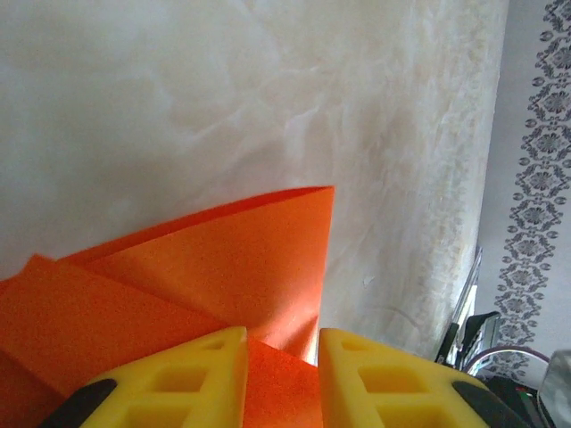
closer to camera (pixel 70,375 vs pixel 505,292): pixel 70,375
pixel 151,274 depth: 0.07m
pixel 139,152 depth estimate: 0.07m
lens-to-pixel 278,346 distance: 0.11m
depth diff pixel 427,119 - pixel 299,137: 0.12m
pixel 505,292 ↔ pixel 70,375 distance: 0.74m
pixel 427,119 to pixel 278,346 dist: 0.18m
